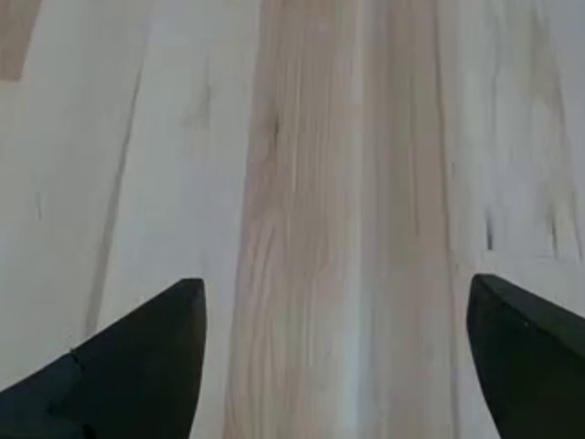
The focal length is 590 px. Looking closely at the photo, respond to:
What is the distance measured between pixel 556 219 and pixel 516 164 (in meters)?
0.03

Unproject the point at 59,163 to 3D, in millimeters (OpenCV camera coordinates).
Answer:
(-83, -20, 210)

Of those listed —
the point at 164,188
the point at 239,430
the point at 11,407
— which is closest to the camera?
the point at 11,407

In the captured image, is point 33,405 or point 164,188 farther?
point 164,188

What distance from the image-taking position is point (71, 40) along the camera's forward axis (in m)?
0.23

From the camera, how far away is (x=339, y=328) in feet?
0.68

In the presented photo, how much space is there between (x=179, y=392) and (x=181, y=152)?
14.1 cm

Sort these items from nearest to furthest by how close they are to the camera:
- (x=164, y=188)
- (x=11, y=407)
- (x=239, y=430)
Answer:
(x=11, y=407), (x=239, y=430), (x=164, y=188)

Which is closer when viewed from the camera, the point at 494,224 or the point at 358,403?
the point at 358,403

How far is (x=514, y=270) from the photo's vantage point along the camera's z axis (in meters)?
0.22

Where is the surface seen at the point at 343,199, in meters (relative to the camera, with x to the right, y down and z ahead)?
(0.019, -0.008, 0.222)

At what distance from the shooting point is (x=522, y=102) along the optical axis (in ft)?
0.82

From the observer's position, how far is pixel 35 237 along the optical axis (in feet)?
0.66

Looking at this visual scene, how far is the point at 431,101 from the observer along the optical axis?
0.24 metres

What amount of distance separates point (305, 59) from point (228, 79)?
3.3cm

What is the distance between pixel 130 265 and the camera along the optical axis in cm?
20.2

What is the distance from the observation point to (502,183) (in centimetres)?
23.5

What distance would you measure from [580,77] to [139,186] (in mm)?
193

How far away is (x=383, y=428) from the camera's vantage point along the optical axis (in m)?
0.20

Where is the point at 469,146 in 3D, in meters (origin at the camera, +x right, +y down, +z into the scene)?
(0.070, -0.029, 0.238)

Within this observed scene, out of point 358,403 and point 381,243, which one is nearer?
point 358,403

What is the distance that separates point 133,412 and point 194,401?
0.086 ft

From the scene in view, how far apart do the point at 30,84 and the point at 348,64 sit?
0.407 ft
